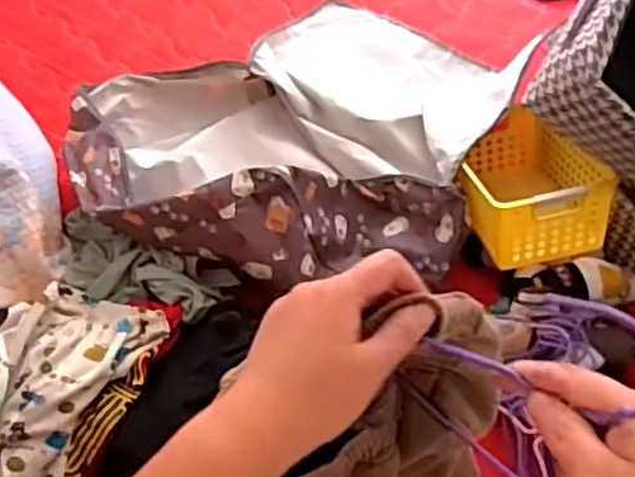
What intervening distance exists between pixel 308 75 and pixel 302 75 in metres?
0.013

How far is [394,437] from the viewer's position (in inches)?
20.17

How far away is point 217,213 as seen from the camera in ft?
3.453

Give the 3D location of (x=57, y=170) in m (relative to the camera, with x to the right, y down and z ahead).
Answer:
(-0.451, -0.119, 1.255)

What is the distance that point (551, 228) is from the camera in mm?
1057

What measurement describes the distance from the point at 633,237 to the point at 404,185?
321 millimetres

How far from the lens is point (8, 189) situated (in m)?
1.110

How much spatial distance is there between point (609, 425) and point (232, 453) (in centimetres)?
16.6

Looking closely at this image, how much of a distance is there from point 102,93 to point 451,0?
709 millimetres

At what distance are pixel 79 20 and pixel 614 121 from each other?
1060mm

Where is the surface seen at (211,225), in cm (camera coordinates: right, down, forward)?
(-15.4, -2.0, 105.6)

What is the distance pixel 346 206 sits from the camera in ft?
3.831

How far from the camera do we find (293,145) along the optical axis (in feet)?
4.130

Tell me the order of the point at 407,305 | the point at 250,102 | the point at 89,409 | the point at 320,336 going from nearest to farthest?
the point at 320,336
the point at 407,305
the point at 89,409
the point at 250,102

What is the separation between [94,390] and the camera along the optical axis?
3.247ft

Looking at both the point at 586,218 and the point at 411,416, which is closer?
the point at 411,416

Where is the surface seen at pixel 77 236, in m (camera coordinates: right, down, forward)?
(-0.393, -0.004, 1.193)

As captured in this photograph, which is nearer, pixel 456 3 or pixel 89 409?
pixel 89 409

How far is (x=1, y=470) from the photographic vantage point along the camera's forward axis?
37.95 inches

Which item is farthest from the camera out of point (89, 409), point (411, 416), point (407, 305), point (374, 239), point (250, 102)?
point (250, 102)

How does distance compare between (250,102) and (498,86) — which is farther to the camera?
(250,102)

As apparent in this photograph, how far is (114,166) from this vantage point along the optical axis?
45.85 inches
